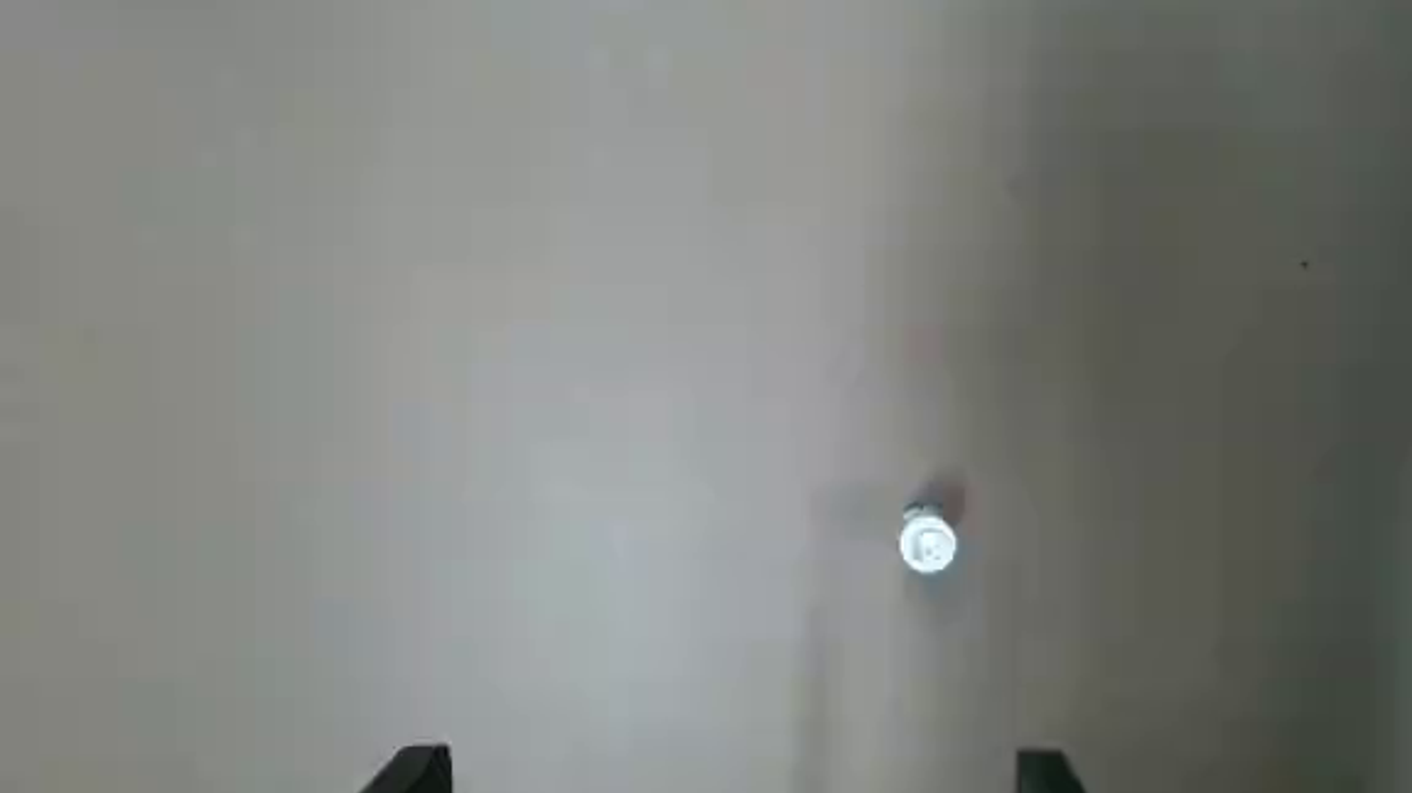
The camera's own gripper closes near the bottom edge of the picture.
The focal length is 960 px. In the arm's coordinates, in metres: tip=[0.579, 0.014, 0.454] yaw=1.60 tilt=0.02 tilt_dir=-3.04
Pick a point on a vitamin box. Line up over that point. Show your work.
Vitamin box: at (927, 546)
Spot straight below the gripper: (790, 460)
Gap right in the picture ≈ 0.081 m
Gap up in the picture ≈ -0.045 m
Picture right, in the arm's axes = (cos(yaw), sin(yaw)) = (cos(1.60), sin(1.60)) = (-0.029, 1.000)
Picture up, in the arm's axes = (-sin(yaw), cos(yaw)) = (-1.000, -0.029)
Move = gap right * picture right + gap up * picture up = 0.081 * (-0.029, 1.000) + (-0.045) * (-1.000, -0.029) = (0.043, 0.082) m
Target = tip + move = (0.579, 0.014) + (0.043, 0.082) = (0.622, 0.096) m
Length of the move = sqrt(0.043^2 + 0.082^2) = 0.093 m
Lined up already (within 0.02 m)? 0.093 >= 0.02, so no
